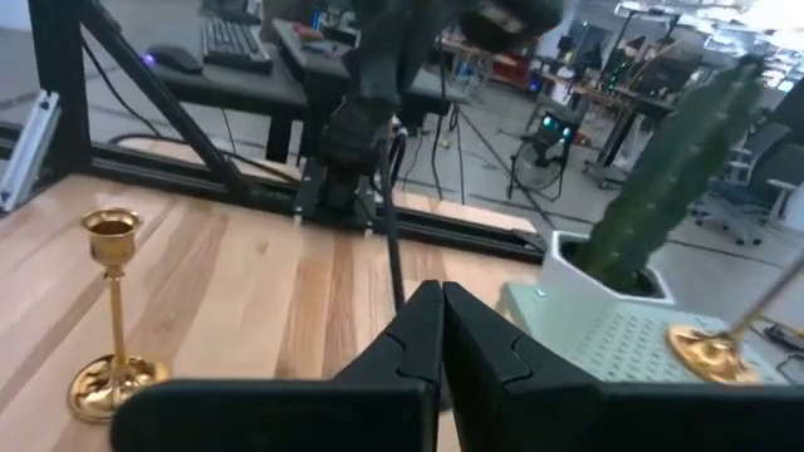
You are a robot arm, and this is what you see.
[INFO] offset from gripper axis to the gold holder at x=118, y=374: 23.3 cm left / 16.2 cm down.
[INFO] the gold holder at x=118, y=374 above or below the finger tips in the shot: Below.
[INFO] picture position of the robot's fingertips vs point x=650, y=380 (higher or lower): Higher.
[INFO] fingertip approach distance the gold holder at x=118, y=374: 16.2 cm.
